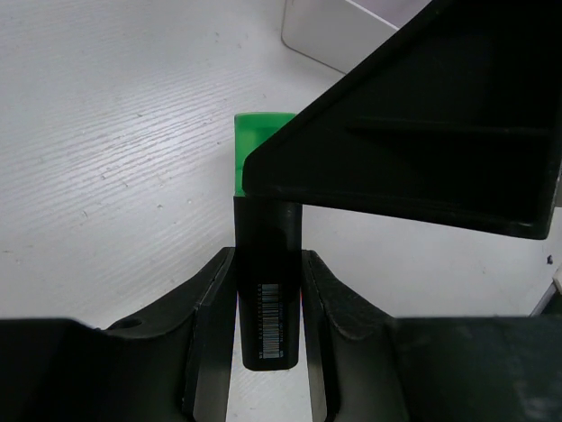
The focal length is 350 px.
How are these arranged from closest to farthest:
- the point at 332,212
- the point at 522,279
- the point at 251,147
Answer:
the point at 251,147, the point at 332,212, the point at 522,279

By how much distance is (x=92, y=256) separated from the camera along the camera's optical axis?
21.5 cm

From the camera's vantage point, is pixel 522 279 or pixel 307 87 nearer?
pixel 307 87

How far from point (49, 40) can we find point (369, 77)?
225 mm

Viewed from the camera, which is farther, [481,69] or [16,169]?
[16,169]

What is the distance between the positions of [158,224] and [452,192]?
0.194m

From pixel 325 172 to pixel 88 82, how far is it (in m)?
0.203

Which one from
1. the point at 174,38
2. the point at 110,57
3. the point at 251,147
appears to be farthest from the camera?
the point at 174,38

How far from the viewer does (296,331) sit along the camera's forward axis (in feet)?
0.474

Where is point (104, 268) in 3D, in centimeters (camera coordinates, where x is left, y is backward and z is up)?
(10.9, -21.7, -3.5)

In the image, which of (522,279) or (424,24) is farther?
(522,279)

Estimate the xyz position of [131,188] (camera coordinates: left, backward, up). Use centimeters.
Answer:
(9.8, -23.2, 1.5)

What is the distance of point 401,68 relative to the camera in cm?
9.4

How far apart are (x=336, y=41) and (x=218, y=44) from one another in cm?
9.7

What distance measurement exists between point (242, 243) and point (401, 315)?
238 mm

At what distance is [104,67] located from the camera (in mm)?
237

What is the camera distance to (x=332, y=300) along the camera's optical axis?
0.088 metres

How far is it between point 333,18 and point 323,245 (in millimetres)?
177

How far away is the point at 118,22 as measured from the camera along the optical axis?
9.68 inches

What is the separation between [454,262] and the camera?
0.363 meters

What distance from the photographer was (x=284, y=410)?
0.254 m

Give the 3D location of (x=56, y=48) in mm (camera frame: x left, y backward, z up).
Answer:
(143, -225, 103)

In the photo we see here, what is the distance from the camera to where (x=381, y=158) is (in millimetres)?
96
